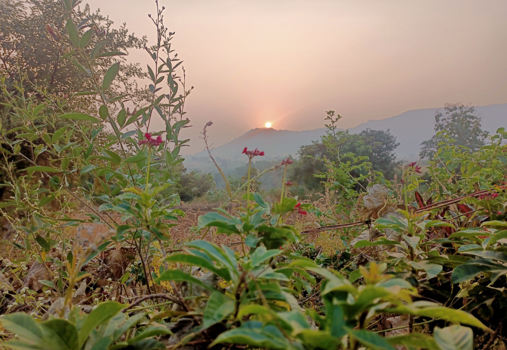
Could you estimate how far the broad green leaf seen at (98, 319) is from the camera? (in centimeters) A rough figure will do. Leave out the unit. 36
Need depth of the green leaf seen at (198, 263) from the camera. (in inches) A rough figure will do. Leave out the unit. 16
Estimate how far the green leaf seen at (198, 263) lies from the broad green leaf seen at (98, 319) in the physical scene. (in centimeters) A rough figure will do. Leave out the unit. 14
